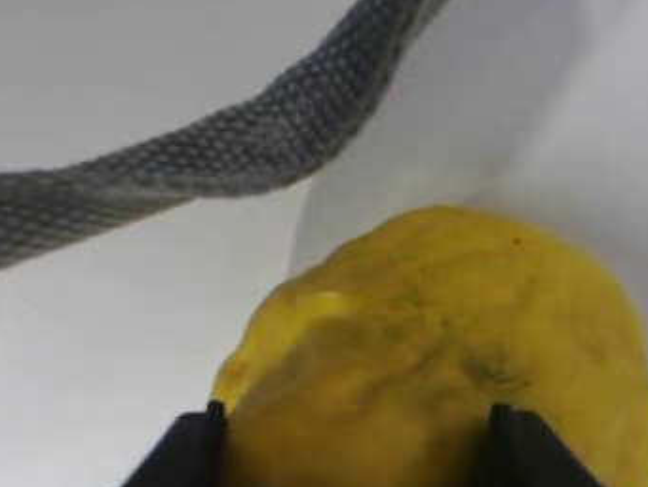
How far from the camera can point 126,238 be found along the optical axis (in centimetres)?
20.3

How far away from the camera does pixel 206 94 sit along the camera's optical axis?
0.194 m

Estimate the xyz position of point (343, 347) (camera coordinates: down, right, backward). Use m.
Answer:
(0.013, 0.002, -0.117)

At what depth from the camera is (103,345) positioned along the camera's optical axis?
20.8 cm

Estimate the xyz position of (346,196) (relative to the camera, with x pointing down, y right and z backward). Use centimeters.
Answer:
(-0.9, 0.5, -19.0)

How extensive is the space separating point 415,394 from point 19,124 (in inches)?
4.99

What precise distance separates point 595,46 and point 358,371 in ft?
0.312

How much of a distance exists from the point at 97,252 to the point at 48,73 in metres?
0.039

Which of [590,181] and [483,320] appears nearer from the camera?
[483,320]

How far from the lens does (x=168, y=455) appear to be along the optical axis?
0.102m

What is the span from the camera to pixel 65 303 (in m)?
0.209

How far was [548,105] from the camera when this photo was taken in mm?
179

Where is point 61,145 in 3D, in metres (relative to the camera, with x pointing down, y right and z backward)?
(-0.021, -0.056, -0.203)

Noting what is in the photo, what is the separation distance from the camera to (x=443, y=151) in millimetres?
185

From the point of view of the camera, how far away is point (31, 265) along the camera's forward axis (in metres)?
0.209

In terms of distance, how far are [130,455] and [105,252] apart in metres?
0.047

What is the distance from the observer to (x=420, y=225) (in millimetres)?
151

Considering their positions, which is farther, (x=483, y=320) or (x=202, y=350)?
(x=202, y=350)

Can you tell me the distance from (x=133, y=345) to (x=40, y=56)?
0.211 ft

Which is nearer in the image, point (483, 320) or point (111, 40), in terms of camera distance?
point (483, 320)
